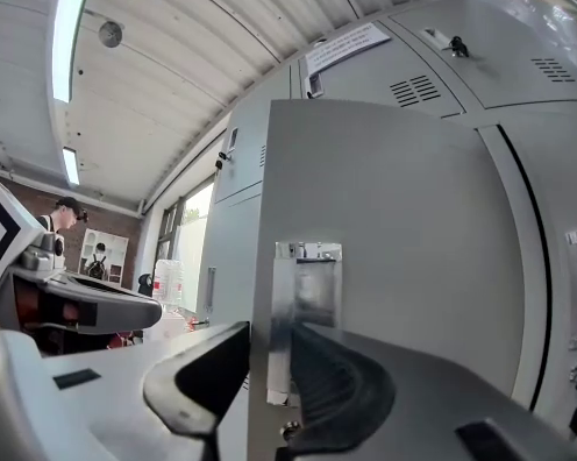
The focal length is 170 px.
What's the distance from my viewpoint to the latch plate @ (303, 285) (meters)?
Around 0.107 meters.
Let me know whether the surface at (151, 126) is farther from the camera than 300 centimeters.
no
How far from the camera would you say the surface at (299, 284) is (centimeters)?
Estimated at 10.7 centimeters.
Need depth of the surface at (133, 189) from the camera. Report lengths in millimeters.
Looks like 2839 millimeters.
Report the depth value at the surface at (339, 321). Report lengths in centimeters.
About 10.2 centimeters.
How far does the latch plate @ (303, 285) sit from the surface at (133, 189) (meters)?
Looks like 4.336 meters.
